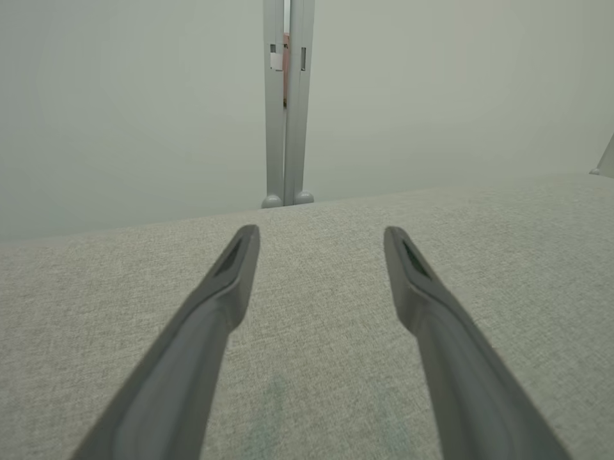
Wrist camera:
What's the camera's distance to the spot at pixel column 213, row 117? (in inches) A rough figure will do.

~20 inches.

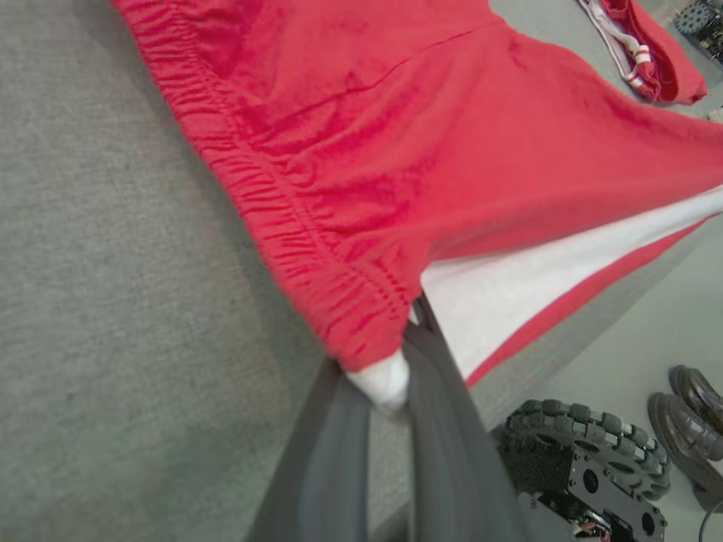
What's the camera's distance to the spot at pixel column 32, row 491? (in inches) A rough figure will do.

~4 inches.

